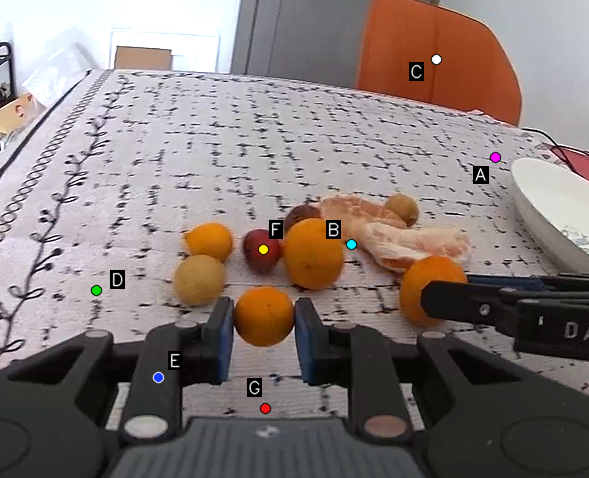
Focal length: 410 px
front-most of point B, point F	point F
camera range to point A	18.5in
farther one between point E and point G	point G
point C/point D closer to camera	point D
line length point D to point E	5.6in
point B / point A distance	12.3in
